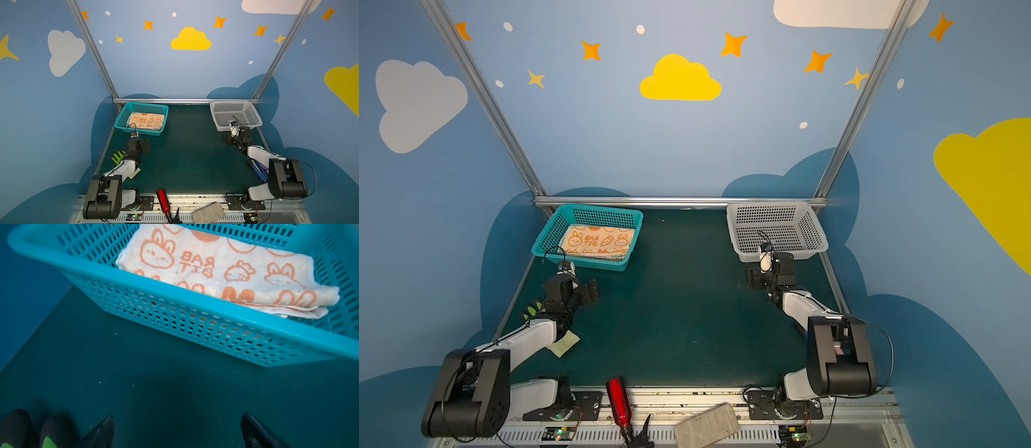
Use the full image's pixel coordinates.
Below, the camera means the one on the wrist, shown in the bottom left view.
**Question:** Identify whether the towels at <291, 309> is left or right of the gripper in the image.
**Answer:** The answer is right.

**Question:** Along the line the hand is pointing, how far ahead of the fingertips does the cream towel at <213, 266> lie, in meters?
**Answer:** The cream towel at <213, 266>: 0.161 meters.

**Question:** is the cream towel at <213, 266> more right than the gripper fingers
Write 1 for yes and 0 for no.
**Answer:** 1

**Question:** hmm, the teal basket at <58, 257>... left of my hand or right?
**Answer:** Left, judging by the image.

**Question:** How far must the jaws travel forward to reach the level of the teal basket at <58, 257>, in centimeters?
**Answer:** Roughly 7.3 centimeters ahead of the tips.

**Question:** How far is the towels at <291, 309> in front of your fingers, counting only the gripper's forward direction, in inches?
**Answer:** Approximately 3.8 inches.

